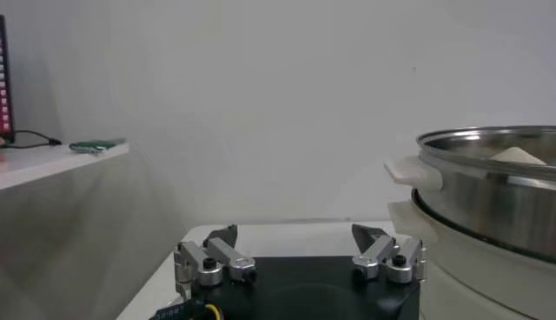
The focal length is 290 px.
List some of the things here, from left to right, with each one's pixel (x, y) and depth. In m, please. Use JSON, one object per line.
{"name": "metal steamer pot", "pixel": [454, 177], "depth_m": 0.265}
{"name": "white electric cooker", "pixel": [483, 209], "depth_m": 0.242}

